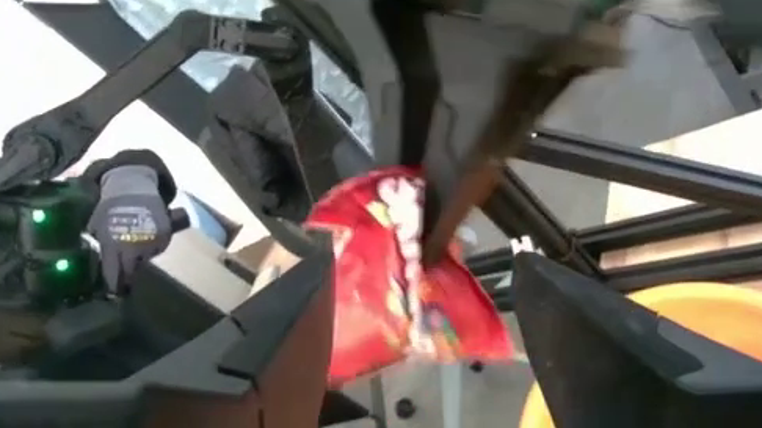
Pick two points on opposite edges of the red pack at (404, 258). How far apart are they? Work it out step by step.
Actual size ≈ 5.0 cm
Endpoints: (391, 170), (419, 354)
Size in pixels = √((419 − 391)² + (354 − 170)²) = 186 px
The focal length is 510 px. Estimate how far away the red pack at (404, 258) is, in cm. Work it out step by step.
Depth = focal length × actual size ÷ size in pixels = 510 × 5.0 ÷ 186 = 13.7 cm
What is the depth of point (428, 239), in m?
0.136
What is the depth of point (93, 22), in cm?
182.4
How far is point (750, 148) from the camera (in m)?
0.465
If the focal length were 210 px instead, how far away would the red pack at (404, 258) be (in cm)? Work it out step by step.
Depth = focal length × actual size ÷ size in pixels = 210 × 5.0 ÷ 186 = 5.6 cm
